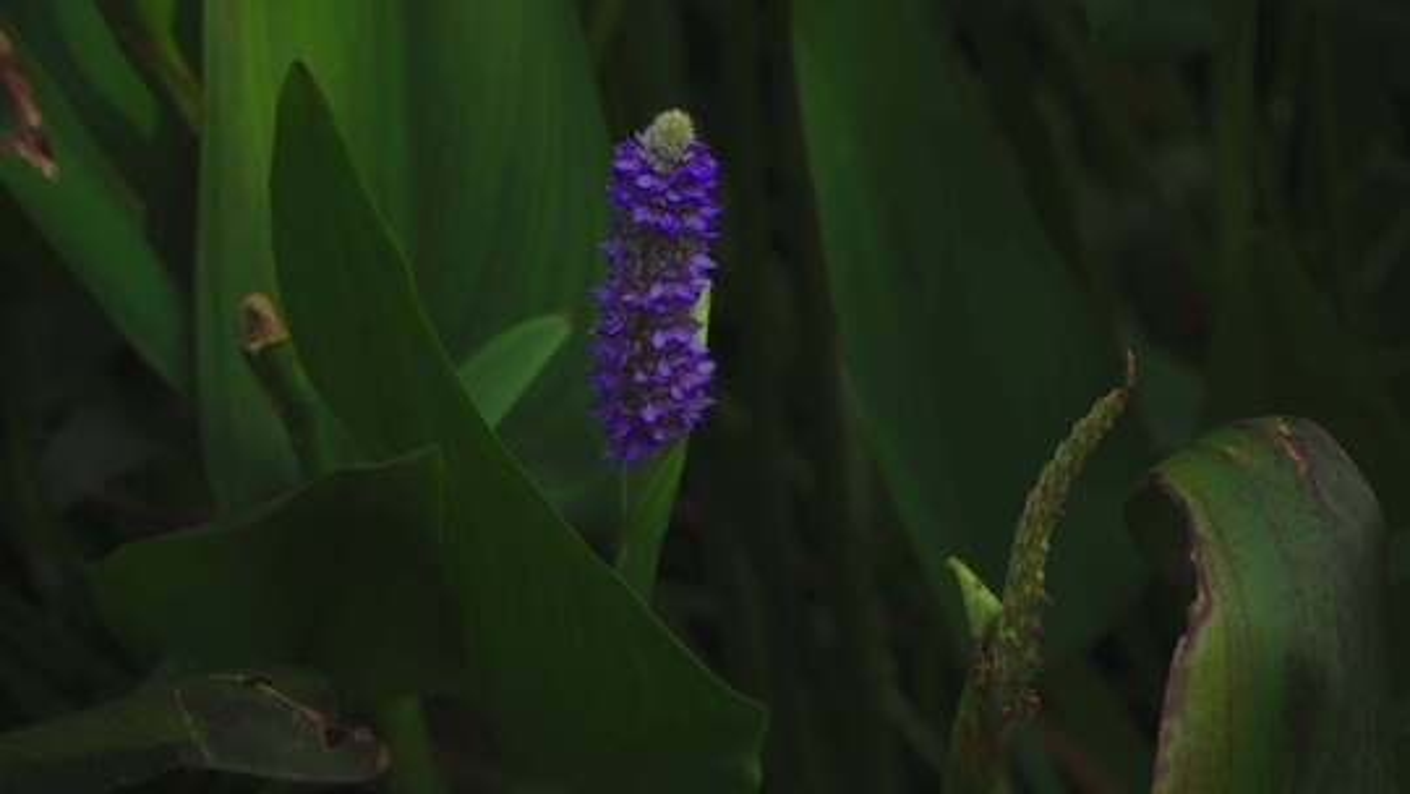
Let me know the depth of the green leaf at (304, 583). Give it in m.
1.15

Of the surface at (1040, 382) and the purple floret, which is a longer way from the camera?
surface at (1040, 382)

Roughly how much farther back than the surface at (656, 382) is the surface at (993, 419) in m?
0.26

If you stretched a string from the purple floret at (654, 291) straight to the green leaf at (304, 583), how long would it be in m?
0.17

How much is the distance from the surface at (993, 419) to the surface at (1040, 382) in m?
0.03

Based on this photo, what's the distance between the surface at (157, 97) and the surface at (656, 382) in m?
0.30

